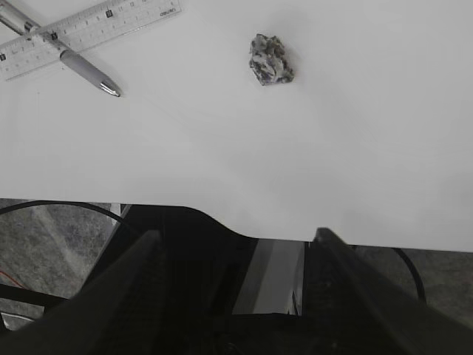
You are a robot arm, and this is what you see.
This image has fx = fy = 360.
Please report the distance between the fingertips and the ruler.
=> 23.6 centimetres away.
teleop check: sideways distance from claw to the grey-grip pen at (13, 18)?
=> Estimate: 17.7 centimetres left.
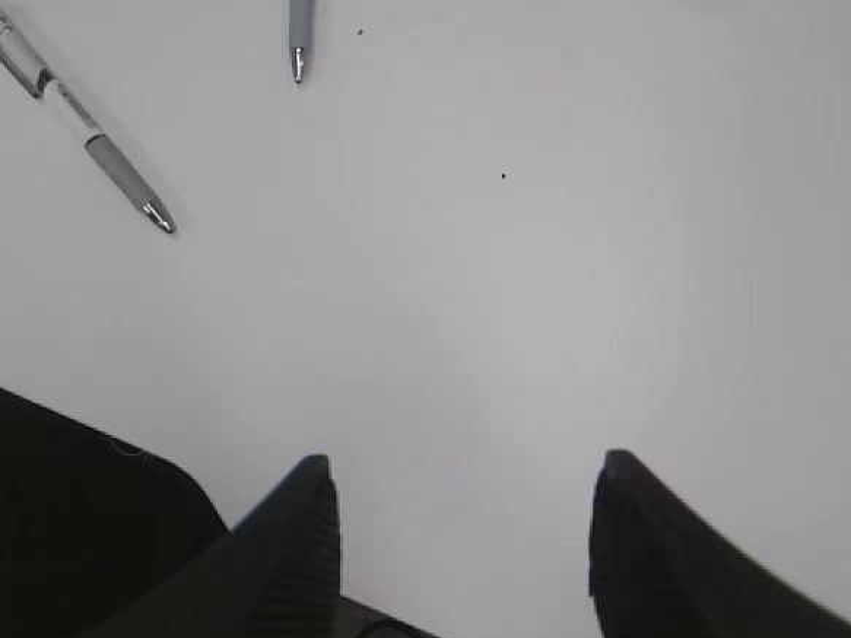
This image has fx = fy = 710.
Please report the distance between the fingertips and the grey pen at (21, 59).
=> 34.4 centimetres away.
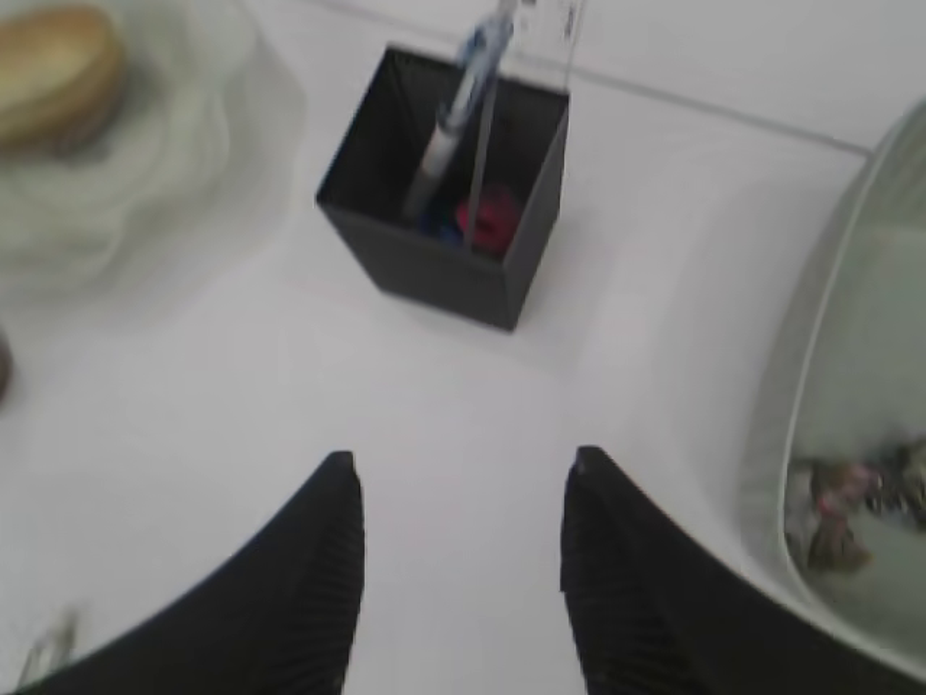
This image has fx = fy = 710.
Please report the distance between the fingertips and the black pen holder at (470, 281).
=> 15.5 centimetres away.
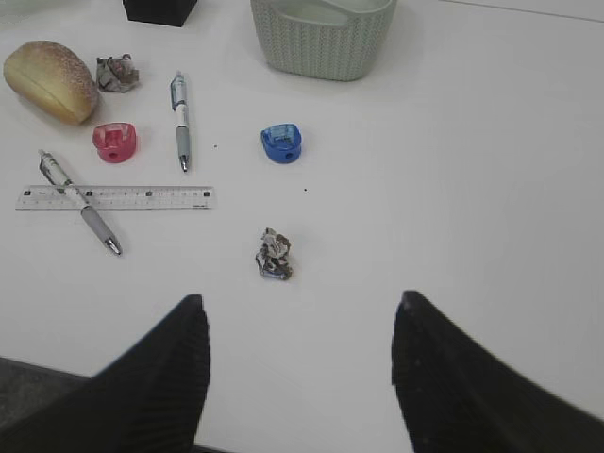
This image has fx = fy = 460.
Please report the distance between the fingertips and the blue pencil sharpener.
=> 33.4 centimetres away.
